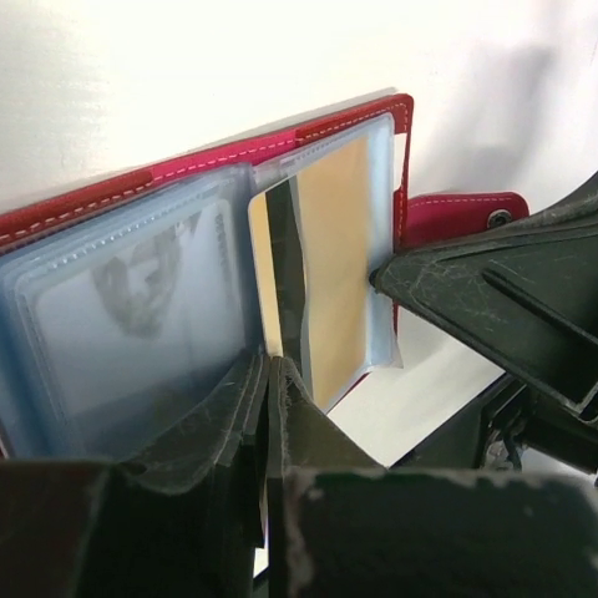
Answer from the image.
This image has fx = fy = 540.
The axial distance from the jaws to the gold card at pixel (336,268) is 3.4 centimetres.
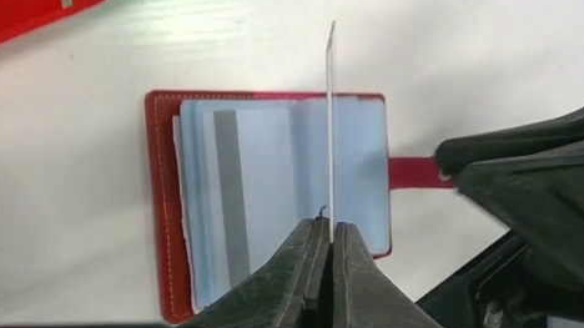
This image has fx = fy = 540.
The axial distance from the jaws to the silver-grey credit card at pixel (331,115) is 13.4 centimetres.
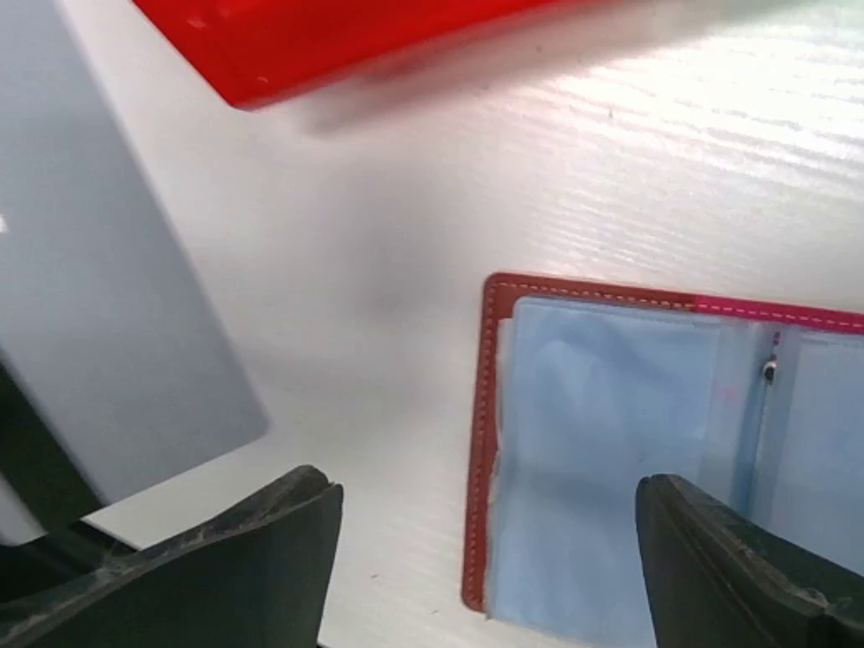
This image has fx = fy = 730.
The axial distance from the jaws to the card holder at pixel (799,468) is 2.0 centimetres.
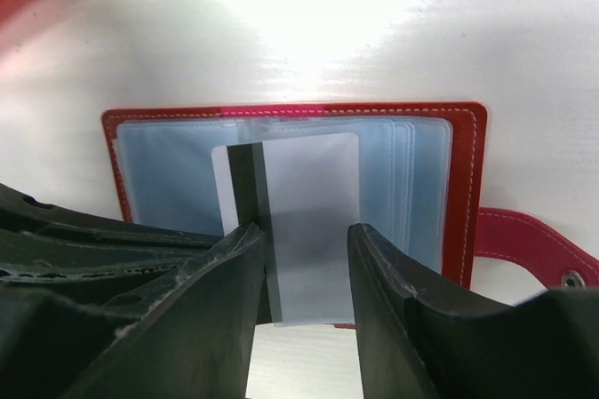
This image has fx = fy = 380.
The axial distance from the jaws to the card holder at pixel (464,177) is 1.5 centimetres.
